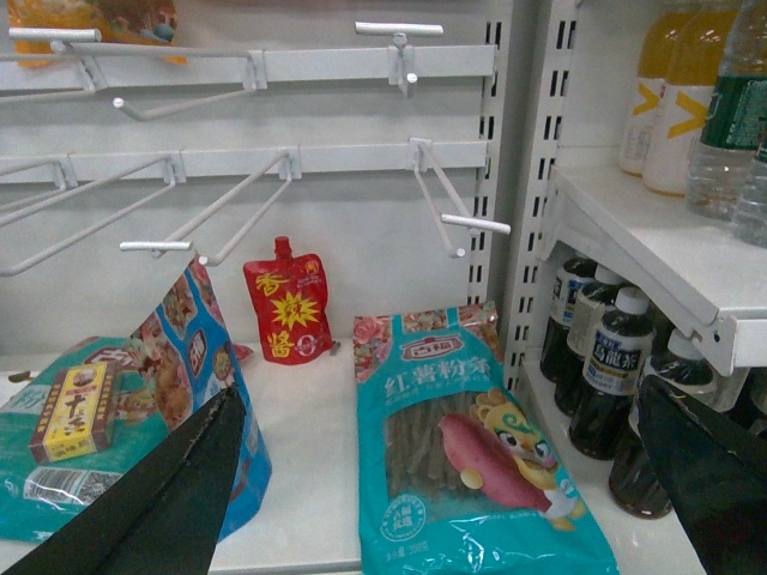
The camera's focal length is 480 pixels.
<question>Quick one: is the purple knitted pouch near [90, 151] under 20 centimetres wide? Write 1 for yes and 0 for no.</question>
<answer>not in the image</answer>
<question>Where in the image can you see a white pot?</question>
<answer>not in this picture</answer>
<question>Locate a teal noodle bag with one point.</question>
<answer>[461, 457]</answer>
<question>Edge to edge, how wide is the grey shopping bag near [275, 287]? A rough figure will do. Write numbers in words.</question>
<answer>not in this picture</answer>
